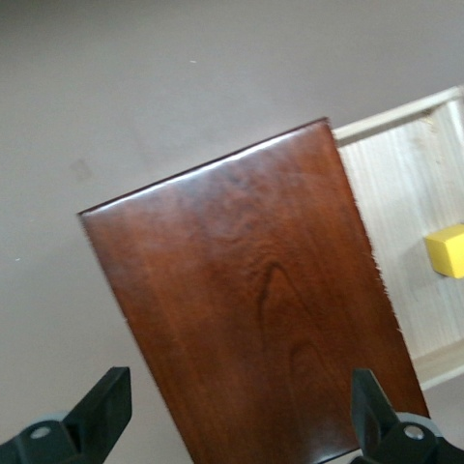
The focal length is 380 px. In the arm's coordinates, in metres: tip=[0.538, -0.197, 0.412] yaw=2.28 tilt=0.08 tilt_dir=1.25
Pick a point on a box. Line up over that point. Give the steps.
Box: at (244, 290)
Where the gripper would land: (246, 266)
Error right in the image ≈ -0.003 m
Error up in the image ≈ -0.024 m
Image right, in the arm's axes = (cos(yaw), sin(yaw)) = (cos(2.28), sin(2.28)) = (-0.651, 0.759)
Image up, in the arm's axes = (-sin(yaw), cos(yaw)) = (-0.759, -0.651)
Move = error right × image right + error up × image up = -0.003 × (-0.651, 0.759) + (-0.024) × (-0.759, -0.651) = (0.020, 0.013) m
New position = tip + move = (0.538, -0.197) + (0.020, 0.013) = (0.558, -0.184) m
Distance to move = √(0.020² + 0.013²) = 0.024 m
Lined up before moving (within 0.02 m)? 0.024 ≥ 0.02, so no
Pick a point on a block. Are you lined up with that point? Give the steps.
Block: at (459, 251)
Where the gripper would land: (246, 266)
Error right in the image ≈ 0.249 m
Error up in the image ≈ -0.005 m, after correcting for the viewing angle (in raw pixels, the point is above the landing spot)
Image right, in the arm's axes = (cos(yaw), sin(yaw)) = (cos(2.28), sin(2.28)) = (-0.651, 0.759)
Image up, in the arm's axes = (-sin(yaw), cos(yaw)) = (-0.759, -0.651)
Move = error right × image right + error up × image up = 0.249 × (-0.651, 0.759) + (-0.005) × (-0.759, -0.651) = (-0.158, 0.192) m
New position = tip + move = (0.538, -0.197) + (-0.158, 0.192) = (0.380, -0.005) m
Distance to move = √((-0.158)² + 0.192²) = 0.249 m
Lined up (within 0.02 m)? 0.249 ≥ 0.02, so no
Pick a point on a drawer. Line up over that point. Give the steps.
Drawer: at (407, 203)
Where the gripper would land: (246, 266)
Error right in the image ≈ 0.202 m
Error up in the image ≈ 0.049 m
Image right, in the arm's axes = (cos(yaw), sin(yaw)) = (cos(2.28), sin(2.28)) = (-0.651, 0.759)
Image up, in the arm's axes = (-sin(yaw), cos(yaw)) = (-0.759, -0.651)
Move = error right × image right + error up × image up = 0.202 × (-0.651, 0.759) + 0.049 × (-0.759, -0.651) = (-0.169, 0.121) m
New position = tip + move = (0.538, -0.197) + (-0.169, 0.121) = (0.369, -0.076) m
Distance to move = √((-0.169)² + 0.121²) = 0.208 m
Lined up before moving (within 0.02 m)? 0.208 ≥ 0.02, so no
